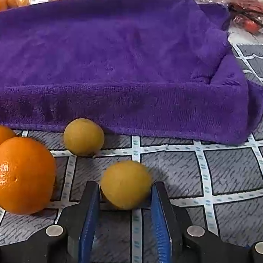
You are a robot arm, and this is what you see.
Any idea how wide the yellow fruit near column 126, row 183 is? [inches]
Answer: 1 inch
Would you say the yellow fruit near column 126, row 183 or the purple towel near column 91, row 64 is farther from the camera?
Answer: the purple towel
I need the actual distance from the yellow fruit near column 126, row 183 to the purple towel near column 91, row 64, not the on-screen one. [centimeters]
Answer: 14 centimeters
